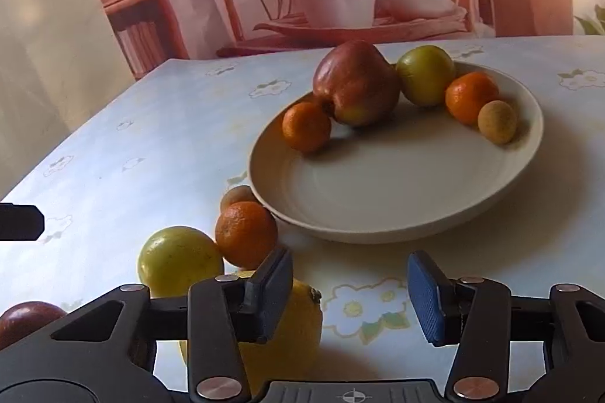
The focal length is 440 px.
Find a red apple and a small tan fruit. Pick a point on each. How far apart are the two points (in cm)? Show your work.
Red apple: at (358, 86), depth ≈ 30.4 cm
Small tan fruit: at (497, 122), depth ≈ 26.6 cm
Offset across the image ≈ 9.2 cm
Depth offset = 30.4 - 26.6 = 3.8 cm
Total distance = √(offset across the image² + depth offset²) = √(9.2² + 3.8²) = 10.0 cm
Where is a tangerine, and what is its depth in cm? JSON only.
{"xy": [245, 233], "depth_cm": 22.9}
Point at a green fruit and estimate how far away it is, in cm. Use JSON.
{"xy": [179, 260], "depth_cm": 20.7}
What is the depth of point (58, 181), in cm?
41.1
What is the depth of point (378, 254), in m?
0.232
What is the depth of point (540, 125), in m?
0.243
